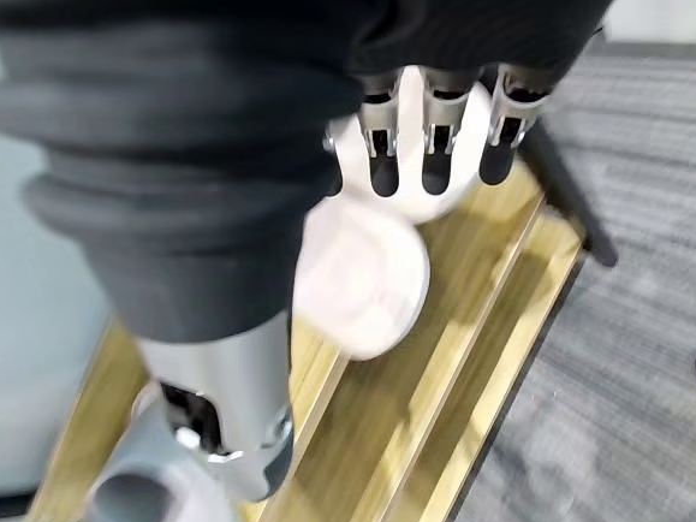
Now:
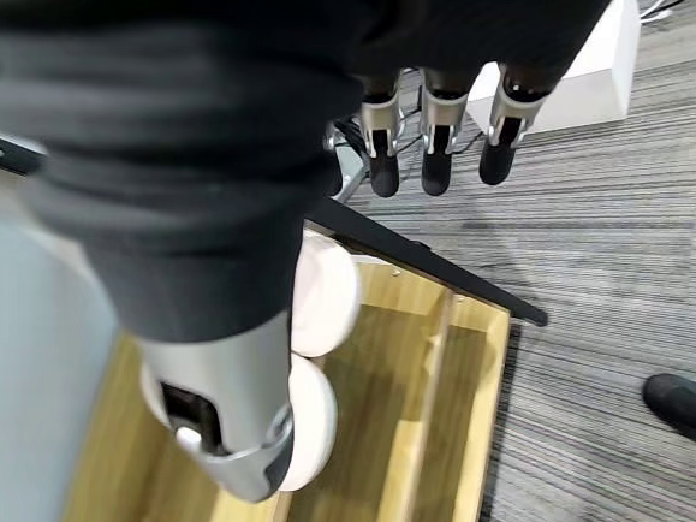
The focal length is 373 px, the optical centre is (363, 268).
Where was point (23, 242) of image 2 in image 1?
hidden
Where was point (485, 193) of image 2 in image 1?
[583, 107]
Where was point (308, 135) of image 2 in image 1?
on the gripper
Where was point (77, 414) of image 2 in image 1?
hidden
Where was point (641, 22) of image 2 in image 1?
out of view
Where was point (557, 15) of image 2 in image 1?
on the gripper
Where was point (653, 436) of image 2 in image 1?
out of view
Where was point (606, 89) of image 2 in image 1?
out of view
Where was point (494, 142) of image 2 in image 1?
on the gripper
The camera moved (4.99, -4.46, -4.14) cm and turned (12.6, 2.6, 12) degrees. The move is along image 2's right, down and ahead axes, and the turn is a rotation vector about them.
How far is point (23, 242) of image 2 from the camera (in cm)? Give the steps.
Same point in image 1: hidden, so can't triangulate
Depth by eye ≈ 31.6 cm
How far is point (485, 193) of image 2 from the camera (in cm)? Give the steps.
Same point in image 1: (583, 107)
Lens distortion: small
Without the rotation = (583, 107) rotated by (-12.6, -2.6, -12) degrees = (519, 164)
Parallax in x = 519 − 485 = 34 px
Pixels from centre = 519 − 363 = 156 px
Depth = (focal length × move right − pixels from centre × move ahead) ÷ parallax = (373 × 4.99 − 156 × (-4.14)) ÷ 34 = (1861.27 − (-645.84)) ÷ 34 = 2507.11 ÷ 34 = 73.7 cm
